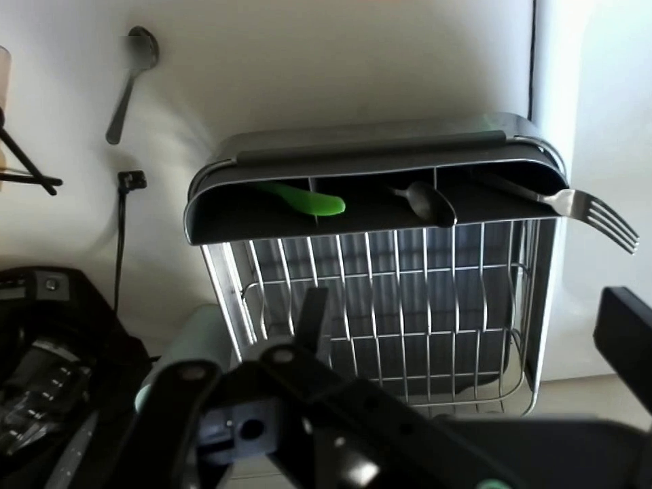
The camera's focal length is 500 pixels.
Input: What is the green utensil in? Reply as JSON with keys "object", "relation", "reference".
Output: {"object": "green utensil", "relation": "in", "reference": "dark caddy"}
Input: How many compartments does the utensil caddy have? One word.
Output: Three
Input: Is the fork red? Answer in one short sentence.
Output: No, the fork is silver.
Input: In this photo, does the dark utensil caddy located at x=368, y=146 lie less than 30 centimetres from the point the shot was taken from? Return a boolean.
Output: False
